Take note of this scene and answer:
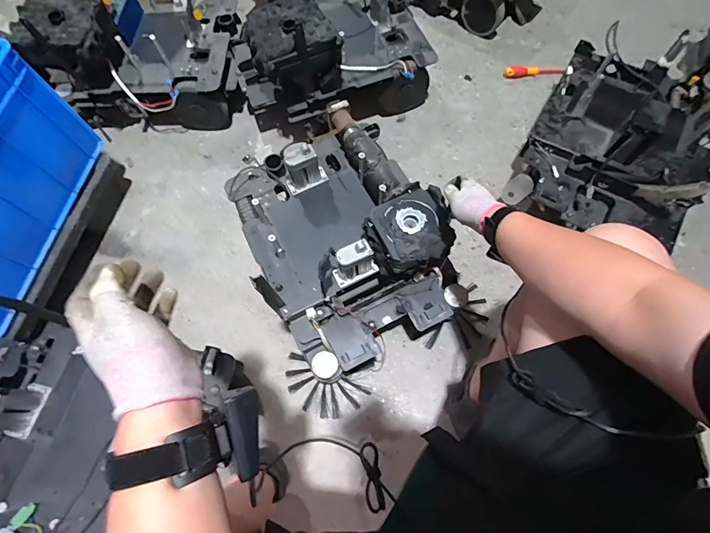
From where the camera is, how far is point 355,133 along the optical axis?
0.89 m

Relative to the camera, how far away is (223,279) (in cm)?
102.3

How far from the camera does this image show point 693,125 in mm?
943

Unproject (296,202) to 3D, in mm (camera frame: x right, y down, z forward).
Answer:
(-147, -158, 908)

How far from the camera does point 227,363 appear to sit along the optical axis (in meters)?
0.77

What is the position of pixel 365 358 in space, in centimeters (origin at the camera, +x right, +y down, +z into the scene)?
(2.2, 20.0, 79.3)

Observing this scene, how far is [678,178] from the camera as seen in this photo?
2.765 ft

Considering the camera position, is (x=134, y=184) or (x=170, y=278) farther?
(x=134, y=184)

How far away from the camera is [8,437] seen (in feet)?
2.38

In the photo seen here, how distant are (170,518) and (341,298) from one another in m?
0.64

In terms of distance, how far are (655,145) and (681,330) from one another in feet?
2.42

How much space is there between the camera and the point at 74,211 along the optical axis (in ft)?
3.12

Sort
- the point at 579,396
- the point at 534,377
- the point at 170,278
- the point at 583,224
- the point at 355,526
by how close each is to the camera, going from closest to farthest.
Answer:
the point at 579,396 < the point at 534,377 < the point at 355,526 < the point at 583,224 < the point at 170,278

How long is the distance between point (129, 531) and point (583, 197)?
1054 millimetres

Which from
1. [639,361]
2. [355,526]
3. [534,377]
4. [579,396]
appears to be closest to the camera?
[639,361]

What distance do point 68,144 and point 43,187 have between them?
12.7 cm

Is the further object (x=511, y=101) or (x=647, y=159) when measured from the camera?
(x=511, y=101)

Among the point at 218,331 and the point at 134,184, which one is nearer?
the point at 218,331

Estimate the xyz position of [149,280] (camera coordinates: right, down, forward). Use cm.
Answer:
(-20.4, 1.4, 36.3)

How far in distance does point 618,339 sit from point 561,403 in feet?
0.37

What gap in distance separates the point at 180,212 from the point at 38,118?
1.243 feet

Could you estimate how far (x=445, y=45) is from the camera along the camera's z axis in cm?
124.5

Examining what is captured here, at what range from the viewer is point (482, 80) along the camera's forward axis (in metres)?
1.23
